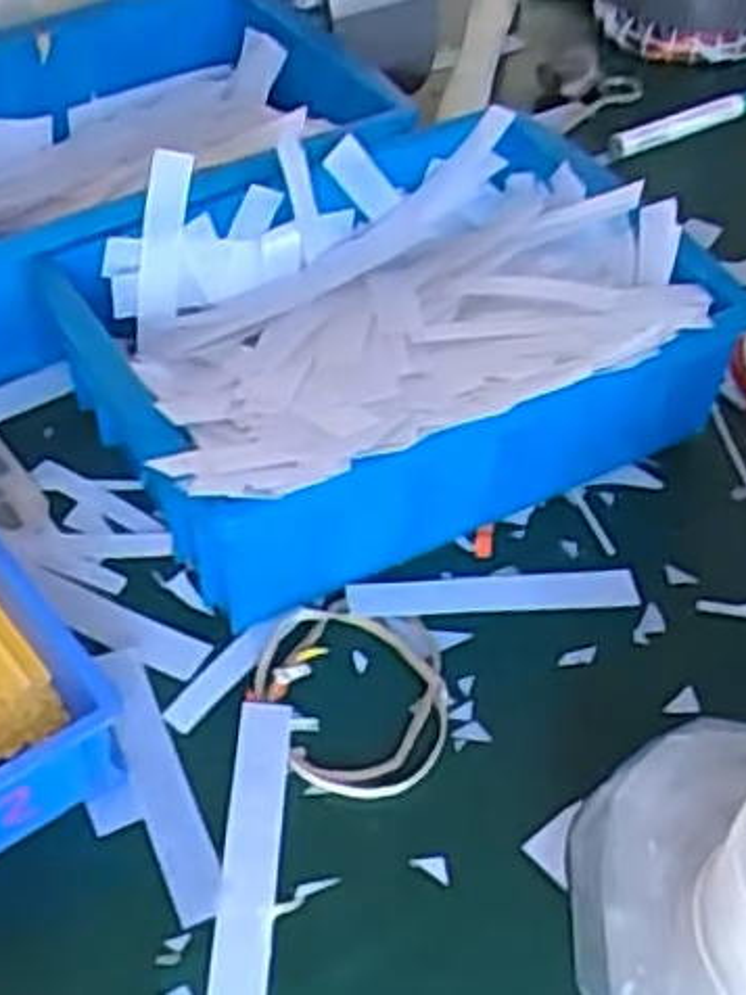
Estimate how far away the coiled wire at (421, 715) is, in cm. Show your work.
Opposite edges: (248, 701), (451, 701)
Actual size ≈ 8.3 cm
Size in pixels = 451 - 248 = 203 px
Focal length ≈ 1270 px
Distance from the camera = focal length · actual size / size in pixels = 1270 · 8.3 / 203 = 51.9 cm
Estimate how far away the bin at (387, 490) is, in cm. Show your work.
Opposite edges: (138, 478), (701, 246)
Actual size ≈ 28.3 cm
Size in pixels = √((701 - 138)² + (478 - 246)²) = 609 px
Distance from the camera = focal length · actual size / size in pixels = 1270 · 28.3 / 609 = 59.0 cm
